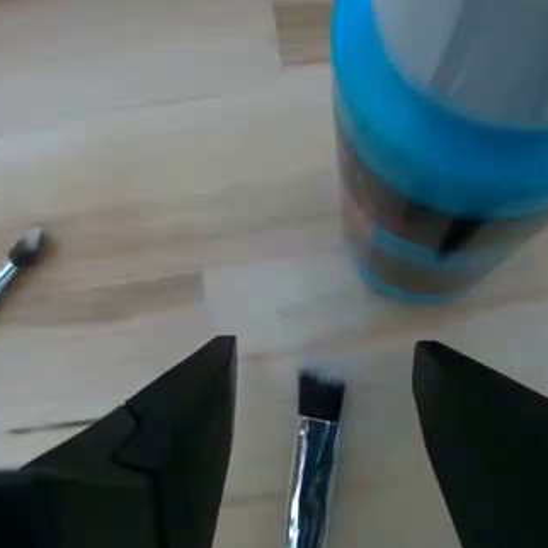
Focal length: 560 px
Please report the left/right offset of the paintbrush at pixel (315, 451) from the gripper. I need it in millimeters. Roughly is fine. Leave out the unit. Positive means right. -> -2
